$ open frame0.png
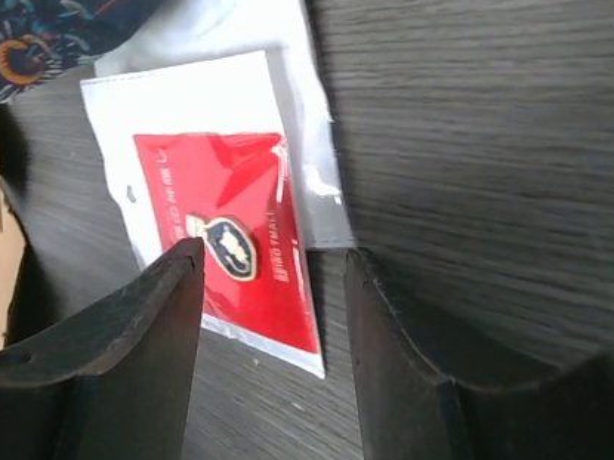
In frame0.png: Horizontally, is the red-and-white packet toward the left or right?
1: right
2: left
2
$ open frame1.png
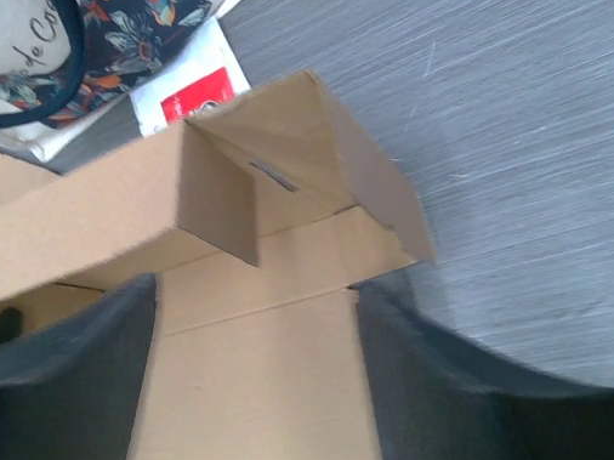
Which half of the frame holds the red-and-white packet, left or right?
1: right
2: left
2
